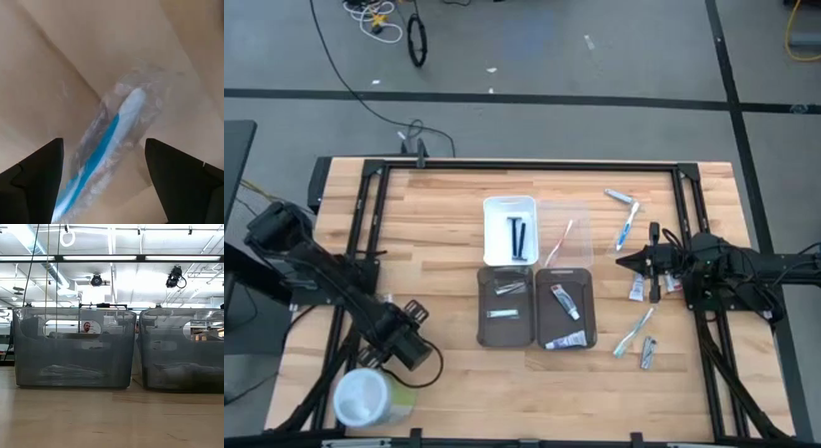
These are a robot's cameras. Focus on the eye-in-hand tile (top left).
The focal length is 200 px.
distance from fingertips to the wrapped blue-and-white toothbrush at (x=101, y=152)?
I'd put it at 0.003 metres.

